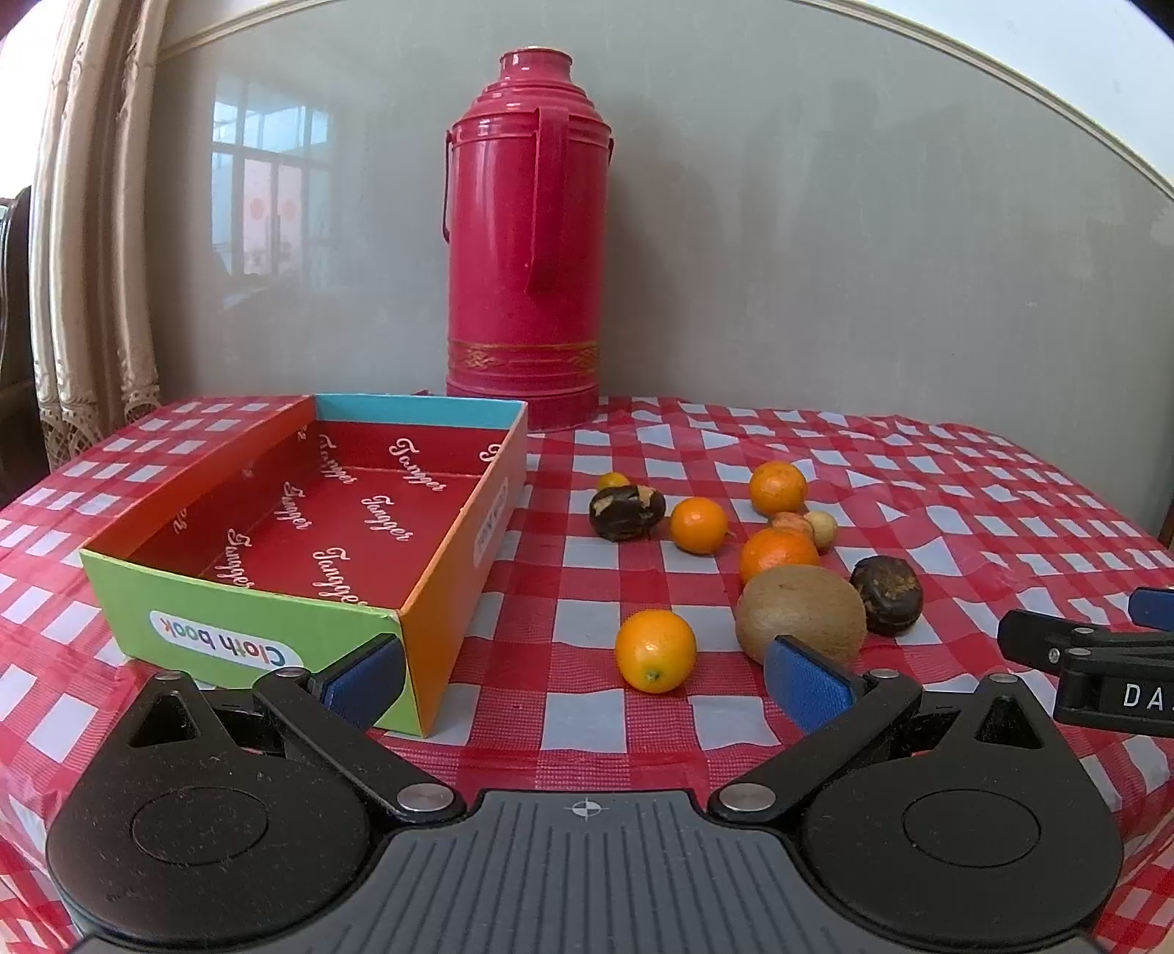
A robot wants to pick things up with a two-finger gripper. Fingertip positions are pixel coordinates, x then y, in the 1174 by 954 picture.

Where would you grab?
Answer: [[588, 658], [717, 678]]

